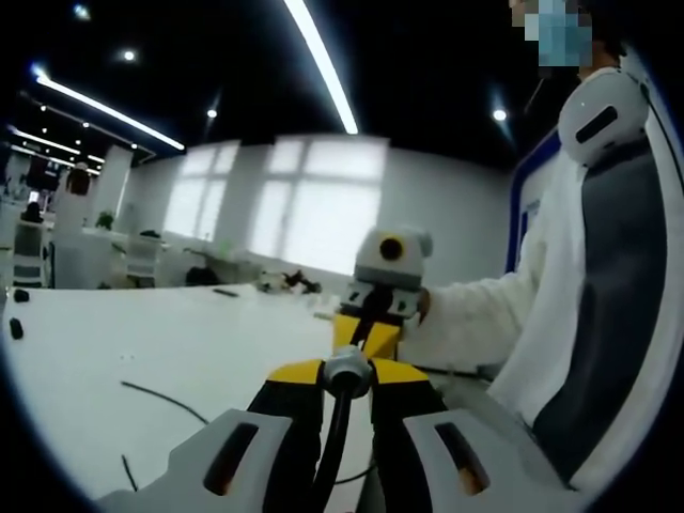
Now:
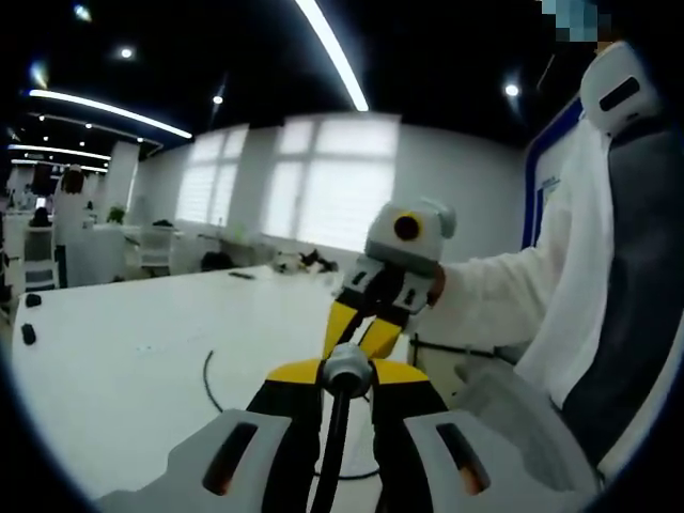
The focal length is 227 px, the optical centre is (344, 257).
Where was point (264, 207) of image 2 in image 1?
[251, 225]
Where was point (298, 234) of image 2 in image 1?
[283, 254]
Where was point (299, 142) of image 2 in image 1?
[289, 162]
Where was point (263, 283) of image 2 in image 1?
[246, 301]
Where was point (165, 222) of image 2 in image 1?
[152, 233]
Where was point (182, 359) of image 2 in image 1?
[165, 371]
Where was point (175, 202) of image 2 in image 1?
[164, 213]
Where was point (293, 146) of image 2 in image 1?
[282, 166]
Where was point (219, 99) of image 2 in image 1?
[213, 113]
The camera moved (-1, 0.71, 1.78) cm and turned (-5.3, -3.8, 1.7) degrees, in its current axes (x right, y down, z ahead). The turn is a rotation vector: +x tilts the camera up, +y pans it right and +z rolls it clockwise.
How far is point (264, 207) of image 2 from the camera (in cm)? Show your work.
In image 1: (251, 225)
Lens distortion: too large to triangulate
Estimated depth ~ 284.8 cm
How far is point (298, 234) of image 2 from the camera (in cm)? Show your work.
In image 1: (283, 254)
Lens distortion: small
Without the rotation = (283, 254) rotated by (5.3, 3.8, -1.7) degrees = (298, 235)
Shift in y = 235 - 234 = 1 px, too small to triangulate
Estimated depth ~ 273.1 cm
